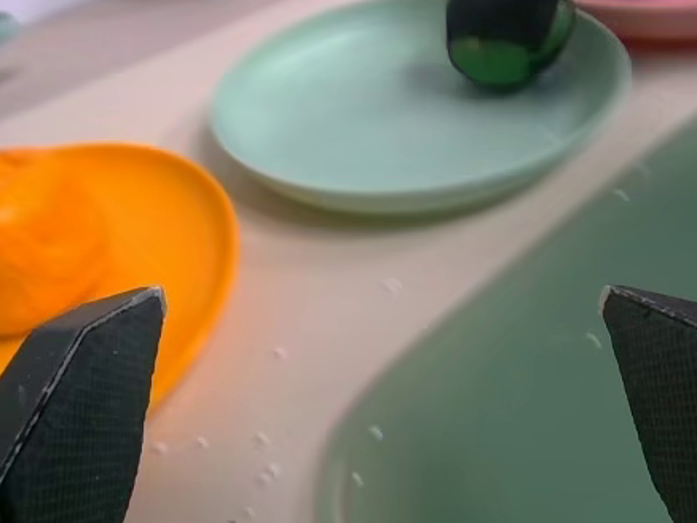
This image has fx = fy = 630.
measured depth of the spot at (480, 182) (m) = 0.23
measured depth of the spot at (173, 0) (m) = 0.51
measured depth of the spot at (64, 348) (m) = 0.07
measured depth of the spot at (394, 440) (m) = 0.17
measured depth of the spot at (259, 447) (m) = 0.18
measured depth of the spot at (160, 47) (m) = 0.43
